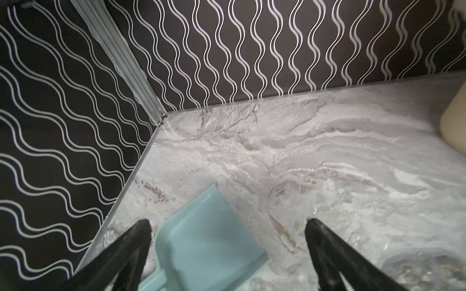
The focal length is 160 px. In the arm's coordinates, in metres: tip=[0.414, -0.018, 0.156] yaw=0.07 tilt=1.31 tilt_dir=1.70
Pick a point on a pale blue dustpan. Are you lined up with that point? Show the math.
Pale blue dustpan: at (201, 239)
Spot straight below the gripper: (255, 281)
Offset right in the picture ~ -0.070 m
Offset up in the picture ~ 0.046 m
Picture right, in the arm's axes = (cos(yaw), sin(yaw)) = (cos(0.07), sin(0.07)) = (0.998, 0.070)
Picture up, in the arm's axes = (-sin(yaw), cos(yaw)) = (-0.070, 0.998)
Move = offset right * picture right + offset up * picture up = -0.070 * (0.998, 0.070) + 0.046 * (-0.070, 0.998) = (-0.073, 0.041) m
Target = tip + move = (0.414, -0.018) + (-0.073, 0.041) = (0.341, 0.023) m
Distance to move = sqrt((-0.073)**2 + 0.041**2) = 0.084 m
Lined up (within 0.02 m)? 0.084 >= 0.02, so no
